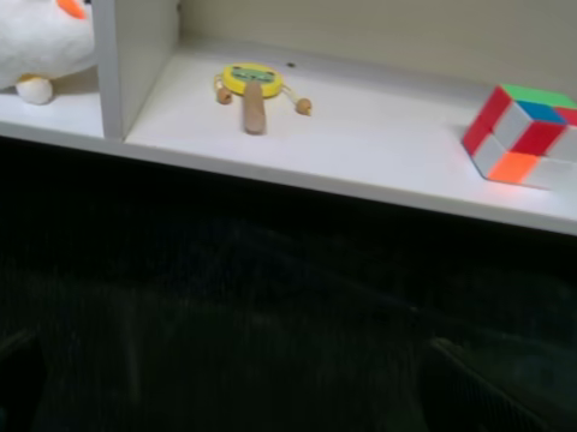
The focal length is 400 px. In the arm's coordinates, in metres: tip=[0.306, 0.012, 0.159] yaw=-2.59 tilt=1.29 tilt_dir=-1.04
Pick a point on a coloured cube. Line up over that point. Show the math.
Coloured cube: at (528, 133)
Going straight down, the gripper lands: below the picture
Offset right in the picture ≈ 0.186 m
Offset up in the picture ≈ 0.169 m
Picture right, in the arm's axes = (cos(yaw), sin(yaw)) = (cos(-2.59), sin(-2.59)) = (-0.852, -0.524)
Picture up, in the arm's axes = (-sin(yaw), cos(yaw)) = (0.524, -0.852)
Move = offset right × picture right + offset up × picture up = 0.186 × (-0.852, -0.524) + 0.169 × (0.524, -0.852) = (-0.070, -0.241) m
Goal = tip + move = (0.306, 0.012) + (-0.070, -0.241) = (0.236, -0.229) m
Distance to move = √((-0.070)² + (-0.241)²) = 0.251 m
Lined up to begin with (within 0.02 m)? 0.251 ≥ 0.02, so no
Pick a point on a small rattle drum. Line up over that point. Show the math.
Small rattle drum: at (256, 91)
Going straight down, the gripper lands: below the picture
Offset right in the picture ≈ 0.019 m
Offset up in the picture ≈ 0.239 m
Picture right, in the arm's axes = (cos(yaw), sin(yaw)) = (cos(-2.59), sin(-2.59)) = (-0.852, -0.524)
Picture up, in the arm's axes = (-sin(yaw), cos(yaw)) = (0.524, -0.852)
Move = offset right × picture right + offset up × picture up = 0.019 × (-0.852, -0.524) + 0.239 × (0.524, -0.852) = (0.109, -0.214) m
Goal = tip + move = (0.306, 0.012) + (0.109, -0.214) = (0.415, -0.202) m
Distance to move = √(0.109² + (-0.214)²) = 0.240 m
Lined up to begin with (within 0.02 m)? 0.240 ≥ 0.02, so no
